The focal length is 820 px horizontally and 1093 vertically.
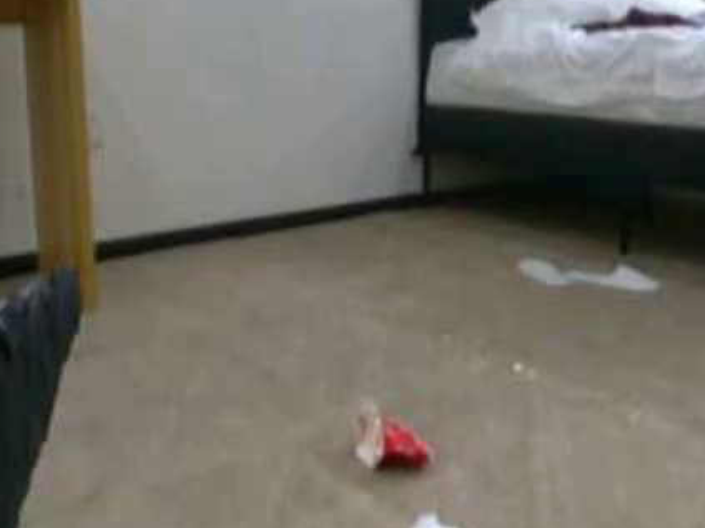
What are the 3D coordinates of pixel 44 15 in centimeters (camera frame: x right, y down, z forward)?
(-82.4, -49.9, 218.8)

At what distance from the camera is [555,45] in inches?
113.29

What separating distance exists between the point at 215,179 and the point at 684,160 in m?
1.516

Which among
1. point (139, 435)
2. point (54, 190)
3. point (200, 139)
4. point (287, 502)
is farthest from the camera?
point (200, 139)

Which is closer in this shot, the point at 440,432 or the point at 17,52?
the point at 440,432

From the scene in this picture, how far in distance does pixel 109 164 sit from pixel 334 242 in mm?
766

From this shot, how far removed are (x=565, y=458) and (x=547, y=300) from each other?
0.849 metres

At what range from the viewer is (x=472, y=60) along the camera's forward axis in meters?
3.157

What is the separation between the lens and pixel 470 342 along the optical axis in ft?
6.171

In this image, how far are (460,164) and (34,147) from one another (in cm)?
180.8

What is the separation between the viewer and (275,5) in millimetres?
2899

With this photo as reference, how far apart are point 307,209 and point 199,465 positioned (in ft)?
5.762

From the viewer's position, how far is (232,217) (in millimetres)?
2858

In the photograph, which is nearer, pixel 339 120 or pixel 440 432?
pixel 440 432

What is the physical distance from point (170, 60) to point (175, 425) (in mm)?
1420

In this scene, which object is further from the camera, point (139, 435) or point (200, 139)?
point (200, 139)

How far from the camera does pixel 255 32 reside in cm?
285.8

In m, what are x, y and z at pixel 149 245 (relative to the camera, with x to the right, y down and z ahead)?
(-0.666, -0.045, 2.679)

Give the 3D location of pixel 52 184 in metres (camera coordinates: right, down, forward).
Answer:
(-0.829, -0.166, 2.256)

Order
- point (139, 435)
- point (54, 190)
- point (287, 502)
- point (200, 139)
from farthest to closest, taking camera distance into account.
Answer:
point (200, 139)
point (54, 190)
point (139, 435)
point (287, 502)

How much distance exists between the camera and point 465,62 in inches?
125.57

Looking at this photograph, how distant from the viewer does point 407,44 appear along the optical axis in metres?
3.290

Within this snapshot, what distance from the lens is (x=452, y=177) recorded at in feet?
11.500
